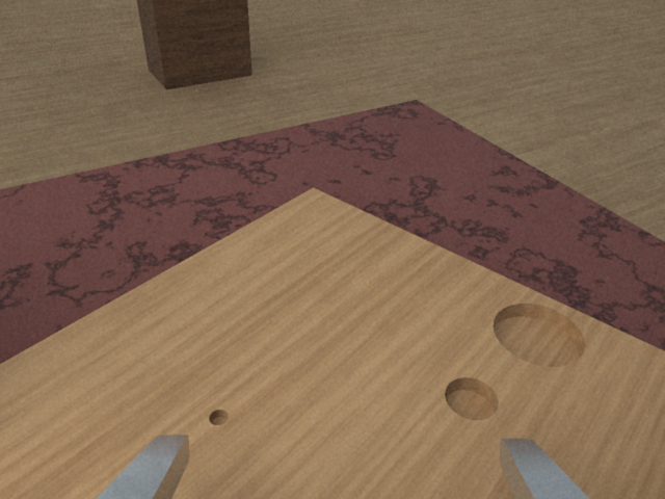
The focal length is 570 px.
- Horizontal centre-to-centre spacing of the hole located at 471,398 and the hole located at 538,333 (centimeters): 4
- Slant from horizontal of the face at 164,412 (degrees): 0
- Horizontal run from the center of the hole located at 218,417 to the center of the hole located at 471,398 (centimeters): 8
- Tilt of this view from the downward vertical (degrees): 53
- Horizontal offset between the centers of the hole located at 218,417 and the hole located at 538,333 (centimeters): 11
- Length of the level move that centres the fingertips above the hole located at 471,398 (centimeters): 6
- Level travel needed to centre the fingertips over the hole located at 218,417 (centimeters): 5
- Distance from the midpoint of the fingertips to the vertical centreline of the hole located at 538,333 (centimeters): 10
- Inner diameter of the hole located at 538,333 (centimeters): 3
